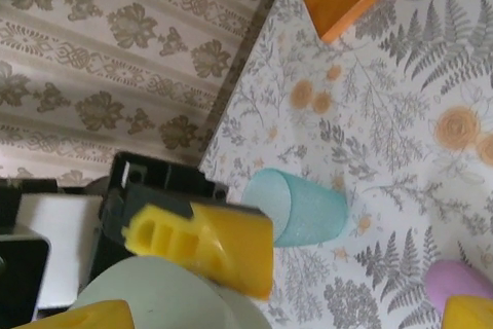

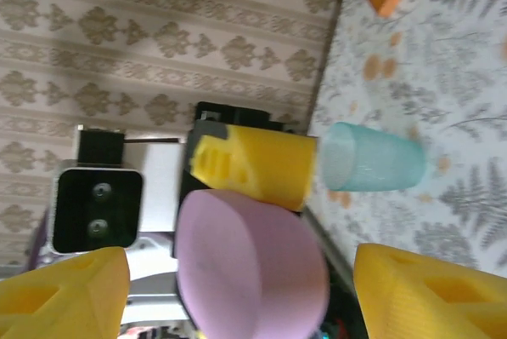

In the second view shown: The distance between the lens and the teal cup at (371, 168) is 340mm.
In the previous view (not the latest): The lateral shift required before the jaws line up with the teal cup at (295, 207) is 11mm to the right.
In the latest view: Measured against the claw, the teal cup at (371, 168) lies right.
